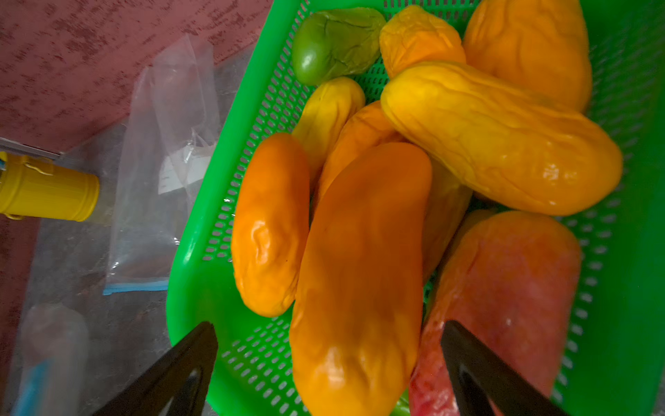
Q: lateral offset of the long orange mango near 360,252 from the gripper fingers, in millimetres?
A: right 16 millimetres
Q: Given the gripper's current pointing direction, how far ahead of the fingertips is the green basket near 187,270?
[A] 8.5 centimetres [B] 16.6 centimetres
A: A
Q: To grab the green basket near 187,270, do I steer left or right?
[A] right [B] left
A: B
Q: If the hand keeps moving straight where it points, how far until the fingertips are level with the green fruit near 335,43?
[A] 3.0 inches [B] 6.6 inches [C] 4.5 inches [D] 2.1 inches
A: B
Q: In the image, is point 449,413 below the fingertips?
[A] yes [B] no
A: A
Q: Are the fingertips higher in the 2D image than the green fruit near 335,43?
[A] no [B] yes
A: A
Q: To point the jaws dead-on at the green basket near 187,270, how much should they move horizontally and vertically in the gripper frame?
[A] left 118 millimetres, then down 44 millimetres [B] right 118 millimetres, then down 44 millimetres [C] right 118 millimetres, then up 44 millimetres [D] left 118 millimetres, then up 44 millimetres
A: A
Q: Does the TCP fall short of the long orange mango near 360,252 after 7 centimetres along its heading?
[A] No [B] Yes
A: A
